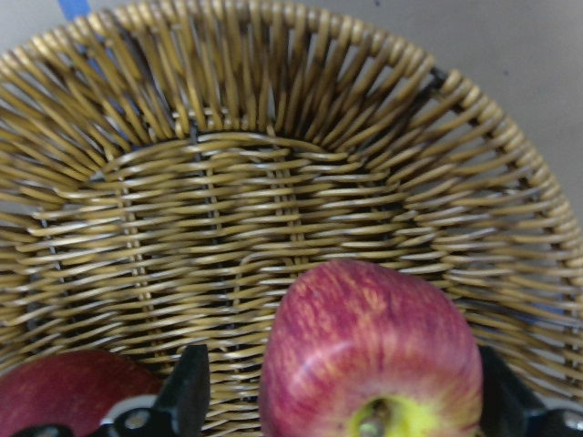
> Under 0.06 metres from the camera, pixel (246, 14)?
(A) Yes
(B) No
(B) No
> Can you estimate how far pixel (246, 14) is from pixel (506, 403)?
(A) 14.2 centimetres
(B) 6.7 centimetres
(A) 14.2 centimetres
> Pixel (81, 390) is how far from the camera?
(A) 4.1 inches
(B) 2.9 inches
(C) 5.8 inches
(C) 5.8 inches
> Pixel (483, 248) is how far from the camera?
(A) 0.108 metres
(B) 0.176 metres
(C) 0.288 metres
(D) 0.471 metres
(B) 0.176 metres
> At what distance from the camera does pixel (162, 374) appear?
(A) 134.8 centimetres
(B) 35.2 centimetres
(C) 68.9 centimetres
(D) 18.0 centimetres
(D) 18.0 centimetres
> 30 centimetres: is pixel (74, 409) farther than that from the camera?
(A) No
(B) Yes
(A) No
